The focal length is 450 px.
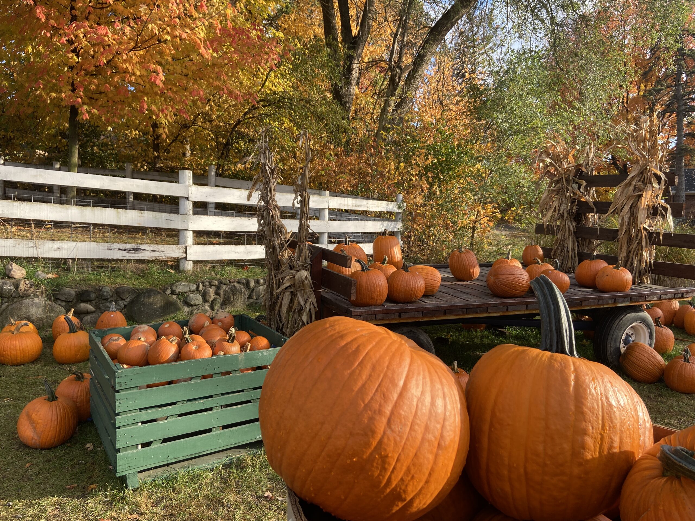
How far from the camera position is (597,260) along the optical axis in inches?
191

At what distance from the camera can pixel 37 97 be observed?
7988mm

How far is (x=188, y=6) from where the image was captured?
6391mm

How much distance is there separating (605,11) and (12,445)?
46.7ft

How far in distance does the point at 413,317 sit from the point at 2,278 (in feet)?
15.5

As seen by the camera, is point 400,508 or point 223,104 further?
point 223,104

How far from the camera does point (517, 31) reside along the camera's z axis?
1128 cm

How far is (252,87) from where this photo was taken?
964cm

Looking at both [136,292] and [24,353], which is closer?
[24,353]

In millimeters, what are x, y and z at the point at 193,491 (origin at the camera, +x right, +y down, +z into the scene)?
(-929, 1393, 2709)

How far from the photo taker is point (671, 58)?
17781 mm

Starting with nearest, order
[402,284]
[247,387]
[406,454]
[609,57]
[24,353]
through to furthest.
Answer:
1. [406,454]
2. [247,387]
3. [402,284]
4. [24,353]
5. [609,57]

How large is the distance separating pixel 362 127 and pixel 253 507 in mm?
11242

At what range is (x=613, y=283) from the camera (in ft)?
14.7

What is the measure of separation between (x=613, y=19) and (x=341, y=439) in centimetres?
1733

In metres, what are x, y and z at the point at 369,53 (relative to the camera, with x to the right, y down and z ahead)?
(0.88, -8.19, 17.78)

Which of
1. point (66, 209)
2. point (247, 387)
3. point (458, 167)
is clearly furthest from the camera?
point (458, 167)

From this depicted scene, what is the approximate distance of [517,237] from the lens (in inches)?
551

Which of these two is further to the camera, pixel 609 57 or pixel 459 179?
pixel 609 57

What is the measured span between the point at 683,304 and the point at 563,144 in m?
3.95

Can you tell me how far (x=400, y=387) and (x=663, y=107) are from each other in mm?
27236

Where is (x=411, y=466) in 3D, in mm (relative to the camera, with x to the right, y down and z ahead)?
(155, 502, 1097)

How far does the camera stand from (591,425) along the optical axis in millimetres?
1099
